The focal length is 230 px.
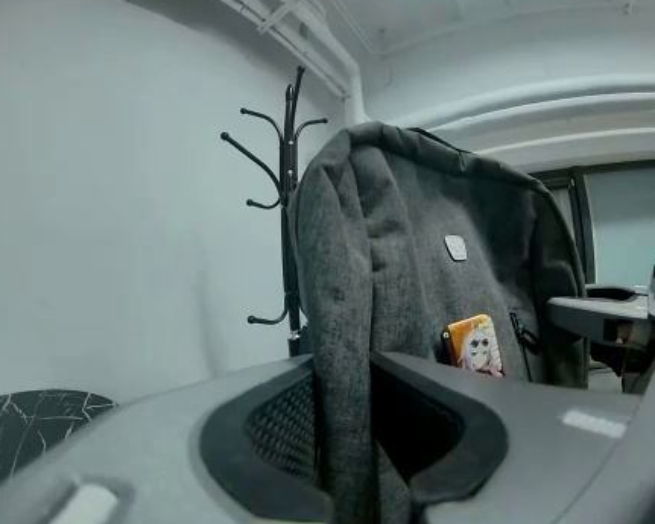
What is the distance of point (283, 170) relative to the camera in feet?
2.02

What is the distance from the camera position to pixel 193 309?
1.05 m

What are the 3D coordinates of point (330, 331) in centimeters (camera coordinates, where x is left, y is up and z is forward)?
(-0.1, -3.0, 9.6)

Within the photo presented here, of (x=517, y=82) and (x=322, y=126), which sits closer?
(x=517, y=82)

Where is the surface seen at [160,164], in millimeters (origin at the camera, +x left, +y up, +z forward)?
(804, 444, 913)

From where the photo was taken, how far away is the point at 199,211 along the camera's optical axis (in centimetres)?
109.0

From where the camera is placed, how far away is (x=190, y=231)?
1054mm

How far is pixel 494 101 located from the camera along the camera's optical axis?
2.947 ft

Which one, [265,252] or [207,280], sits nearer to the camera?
[207,280]

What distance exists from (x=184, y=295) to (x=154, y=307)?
0.15m

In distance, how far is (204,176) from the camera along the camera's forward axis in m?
1.10

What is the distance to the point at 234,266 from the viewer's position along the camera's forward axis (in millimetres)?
1249

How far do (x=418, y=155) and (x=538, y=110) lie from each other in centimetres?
155.0

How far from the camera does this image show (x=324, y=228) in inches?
4.10

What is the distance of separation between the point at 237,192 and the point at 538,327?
140.0 centimetres

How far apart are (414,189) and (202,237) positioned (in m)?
1.19

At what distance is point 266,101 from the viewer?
1395 millimetres

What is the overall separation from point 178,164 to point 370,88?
66.48 inches

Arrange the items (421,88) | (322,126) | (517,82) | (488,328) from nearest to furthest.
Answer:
(488,328) < (517,82) < (421,88) < (322,126)

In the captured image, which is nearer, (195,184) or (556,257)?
(556,257)

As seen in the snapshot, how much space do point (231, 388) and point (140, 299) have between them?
112.0cm

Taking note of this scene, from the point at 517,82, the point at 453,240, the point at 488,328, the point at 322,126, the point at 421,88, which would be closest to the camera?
the point at 488,328

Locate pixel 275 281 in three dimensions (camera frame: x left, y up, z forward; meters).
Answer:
(0.334, -0.129, 1.476)
